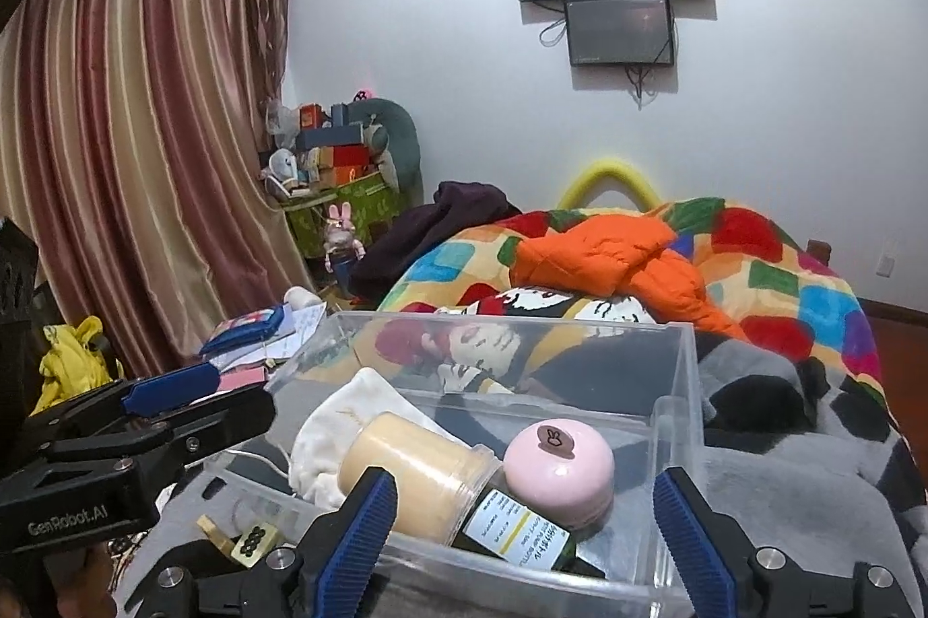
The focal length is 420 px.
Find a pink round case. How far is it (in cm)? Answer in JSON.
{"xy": [560, 470], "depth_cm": 20.3}
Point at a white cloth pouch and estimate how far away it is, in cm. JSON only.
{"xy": [341, 427], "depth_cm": 24.3}
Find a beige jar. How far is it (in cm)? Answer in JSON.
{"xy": [422, 481], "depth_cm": 17.6}
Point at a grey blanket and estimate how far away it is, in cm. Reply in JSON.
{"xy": [766, 494], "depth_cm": 20.8}
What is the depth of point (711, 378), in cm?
38.3
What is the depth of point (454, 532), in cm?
16.7
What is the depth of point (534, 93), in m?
1.434
